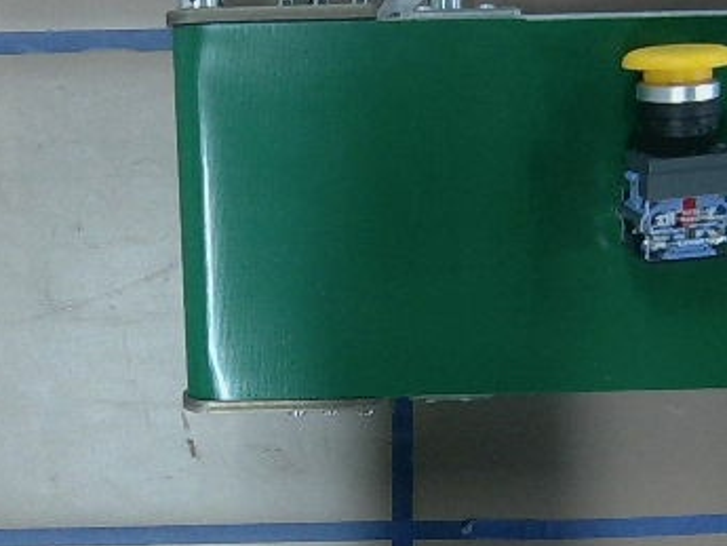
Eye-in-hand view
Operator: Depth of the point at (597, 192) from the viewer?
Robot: around 39 centimeters
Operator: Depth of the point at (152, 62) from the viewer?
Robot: around 44 centimeters
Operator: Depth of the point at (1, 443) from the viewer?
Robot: around 46 centimeters
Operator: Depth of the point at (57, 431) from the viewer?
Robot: around 47 centimeters
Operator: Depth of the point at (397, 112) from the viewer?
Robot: around 38 centimeters
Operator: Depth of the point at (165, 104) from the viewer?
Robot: around 44 centimeters
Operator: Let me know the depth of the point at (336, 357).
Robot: around 39 centimeters
